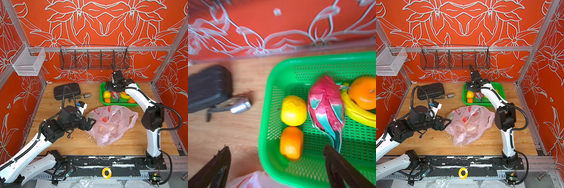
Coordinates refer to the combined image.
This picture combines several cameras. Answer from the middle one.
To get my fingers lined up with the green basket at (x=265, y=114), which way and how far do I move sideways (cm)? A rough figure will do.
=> Left 3 centimetres
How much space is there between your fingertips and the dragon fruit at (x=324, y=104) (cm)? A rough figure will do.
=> 17 centimetres
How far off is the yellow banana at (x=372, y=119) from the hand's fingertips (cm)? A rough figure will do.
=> 26 centimetres
